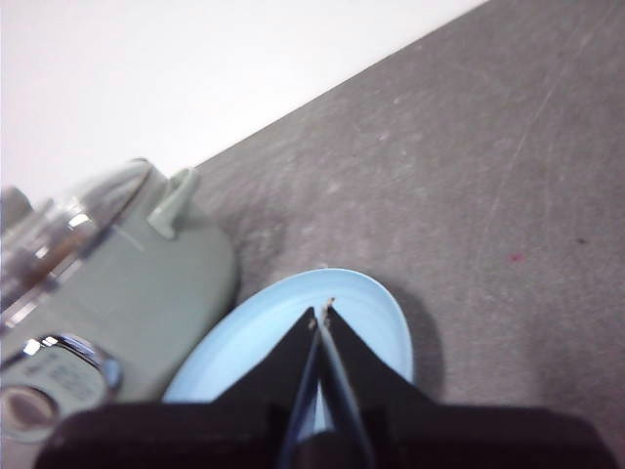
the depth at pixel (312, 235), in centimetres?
The camera is 43.9 centimetres from pixel (312, 235).
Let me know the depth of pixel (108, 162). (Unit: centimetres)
I'd say 93.5 centimetres.
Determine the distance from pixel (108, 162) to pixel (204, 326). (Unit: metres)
Roughly 0.705 metres.
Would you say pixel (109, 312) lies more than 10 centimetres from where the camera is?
Yep
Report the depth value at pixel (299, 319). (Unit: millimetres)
Pixel (299, 319) sits about 116 millimetres away.
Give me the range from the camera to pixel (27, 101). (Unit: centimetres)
85.5 centimetres.
